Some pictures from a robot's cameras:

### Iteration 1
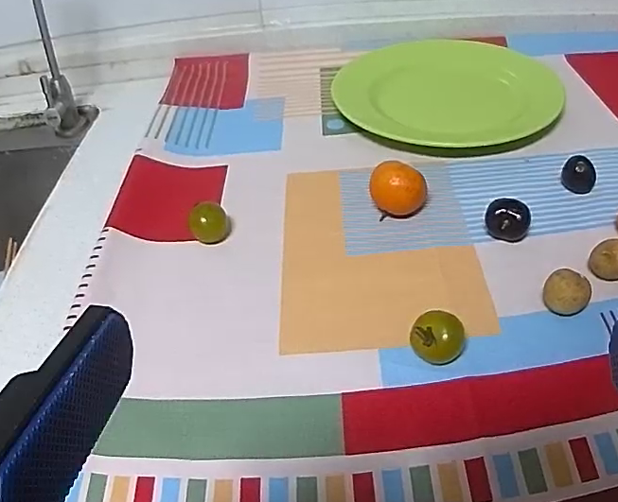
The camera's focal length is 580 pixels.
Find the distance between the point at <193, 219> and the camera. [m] 0.392 m
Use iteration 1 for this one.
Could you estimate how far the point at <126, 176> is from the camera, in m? 0.454 m
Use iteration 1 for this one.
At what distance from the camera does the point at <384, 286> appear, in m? 0.357 m

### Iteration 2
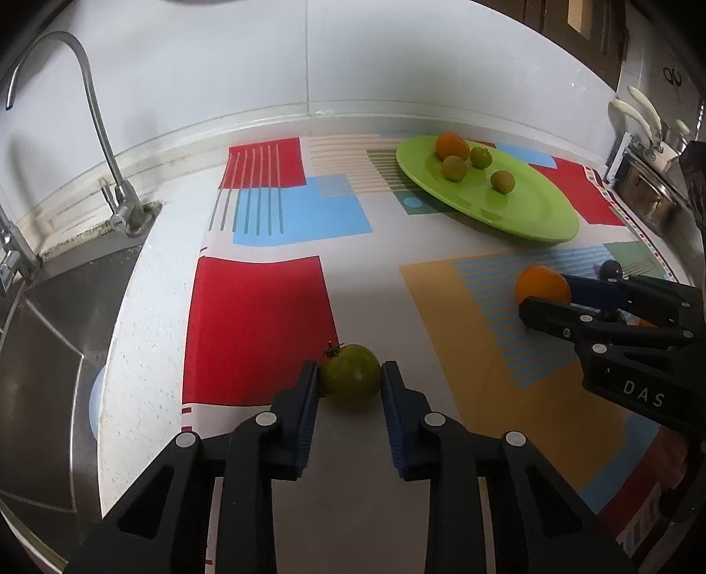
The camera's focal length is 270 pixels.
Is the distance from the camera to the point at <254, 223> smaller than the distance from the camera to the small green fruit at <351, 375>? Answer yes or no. no
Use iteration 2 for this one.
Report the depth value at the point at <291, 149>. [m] 0.272 m

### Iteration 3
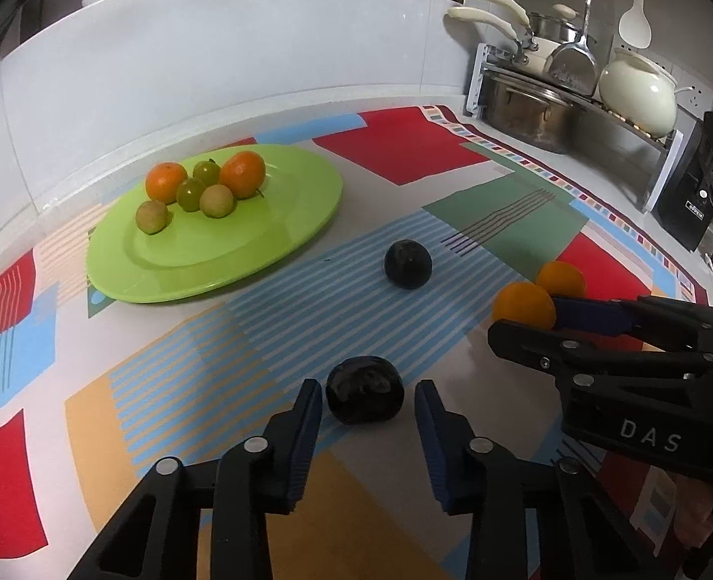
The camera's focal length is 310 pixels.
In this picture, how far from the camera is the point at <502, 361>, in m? 0.143 m
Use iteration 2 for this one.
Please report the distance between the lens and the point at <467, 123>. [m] 0.302 m

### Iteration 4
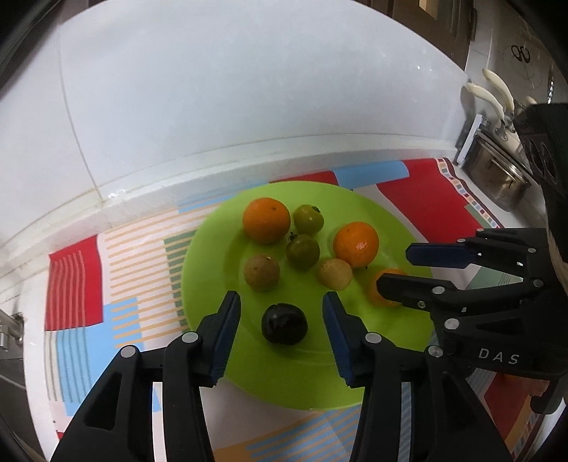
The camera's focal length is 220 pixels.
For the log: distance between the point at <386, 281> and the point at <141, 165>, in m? 0.232 m
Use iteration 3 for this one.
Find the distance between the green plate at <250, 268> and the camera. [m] 0.157 m
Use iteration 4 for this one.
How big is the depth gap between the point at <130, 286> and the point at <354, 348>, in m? 0.086 m
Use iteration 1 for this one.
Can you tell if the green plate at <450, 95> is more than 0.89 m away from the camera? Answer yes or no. no
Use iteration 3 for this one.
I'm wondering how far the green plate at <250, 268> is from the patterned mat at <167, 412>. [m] 0.086 m
